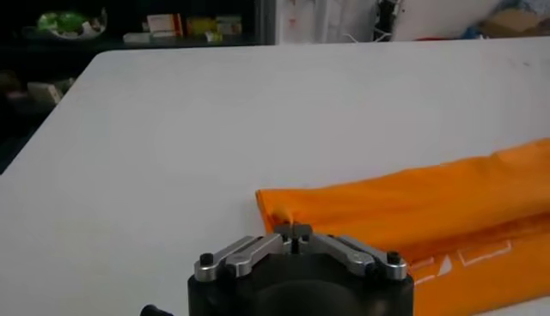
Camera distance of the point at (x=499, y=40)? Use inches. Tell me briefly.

Roughly 27.1 inches.

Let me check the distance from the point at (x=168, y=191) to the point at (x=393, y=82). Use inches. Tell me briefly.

16.3 inches

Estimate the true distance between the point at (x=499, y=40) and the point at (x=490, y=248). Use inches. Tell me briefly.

It's about 26.4 inches.

